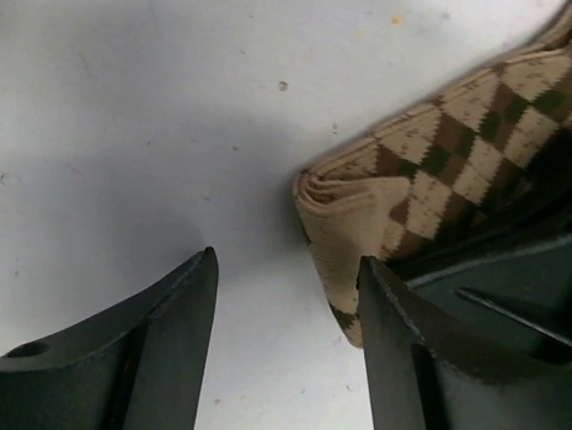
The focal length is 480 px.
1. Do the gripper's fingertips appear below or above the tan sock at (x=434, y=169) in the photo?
below
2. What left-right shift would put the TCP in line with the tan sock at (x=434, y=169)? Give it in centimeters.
right 5.3cm
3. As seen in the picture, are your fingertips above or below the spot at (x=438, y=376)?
above
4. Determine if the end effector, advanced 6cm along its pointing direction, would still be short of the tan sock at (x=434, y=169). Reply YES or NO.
NO
